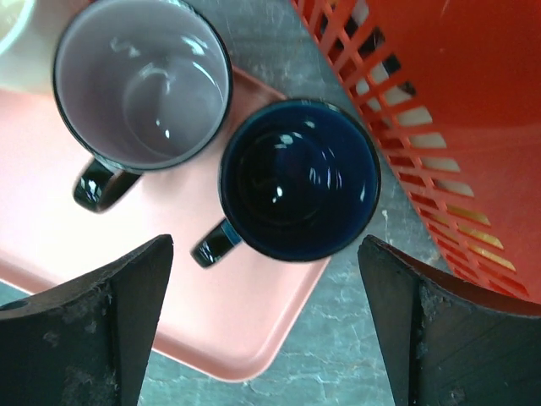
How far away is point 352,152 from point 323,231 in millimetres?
53

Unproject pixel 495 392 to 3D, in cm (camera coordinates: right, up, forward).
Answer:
(4.5, -3.8, 6.5)

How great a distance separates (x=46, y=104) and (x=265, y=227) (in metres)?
0.185

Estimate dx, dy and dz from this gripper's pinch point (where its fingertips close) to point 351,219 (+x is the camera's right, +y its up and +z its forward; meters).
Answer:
(0.051, 0.009, 0.047)

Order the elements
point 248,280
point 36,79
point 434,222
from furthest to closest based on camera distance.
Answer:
point 248,280 > point 434,222 > point 36,79

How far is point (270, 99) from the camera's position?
0.255 metres

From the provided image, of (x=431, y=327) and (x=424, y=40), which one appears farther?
(x=424, y=40)

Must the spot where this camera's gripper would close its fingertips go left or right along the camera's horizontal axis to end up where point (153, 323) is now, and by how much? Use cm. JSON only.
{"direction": "left", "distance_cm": 4.2}

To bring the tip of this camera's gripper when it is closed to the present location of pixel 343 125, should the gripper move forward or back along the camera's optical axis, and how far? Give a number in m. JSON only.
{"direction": "forward", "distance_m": 0.032}

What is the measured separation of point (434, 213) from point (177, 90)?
200mm

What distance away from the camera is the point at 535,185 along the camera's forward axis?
125 millimetres

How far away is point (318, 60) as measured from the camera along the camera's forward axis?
25.7cm

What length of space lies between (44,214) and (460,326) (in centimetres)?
27.8

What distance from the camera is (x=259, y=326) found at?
0.274m

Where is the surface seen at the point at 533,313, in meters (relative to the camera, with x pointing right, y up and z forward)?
(0.051, -0.021, 0.063)

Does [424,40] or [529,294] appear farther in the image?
[529,294]

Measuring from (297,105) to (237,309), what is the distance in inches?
6.80

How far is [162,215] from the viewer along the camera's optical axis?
258mm

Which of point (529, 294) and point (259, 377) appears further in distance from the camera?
point (259, 377)

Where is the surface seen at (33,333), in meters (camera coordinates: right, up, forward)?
(-0.045, -0.025, 0.063)

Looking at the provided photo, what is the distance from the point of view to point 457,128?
5.66 inches

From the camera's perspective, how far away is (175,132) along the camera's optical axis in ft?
0.802

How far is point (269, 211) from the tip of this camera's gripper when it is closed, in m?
0.101

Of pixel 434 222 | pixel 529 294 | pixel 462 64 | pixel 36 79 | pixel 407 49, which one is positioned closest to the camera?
pixel 462 64

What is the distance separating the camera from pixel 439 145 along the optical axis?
0.170 meters

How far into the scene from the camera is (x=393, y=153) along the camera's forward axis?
0.762ft

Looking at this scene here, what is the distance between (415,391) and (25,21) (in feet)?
0.724
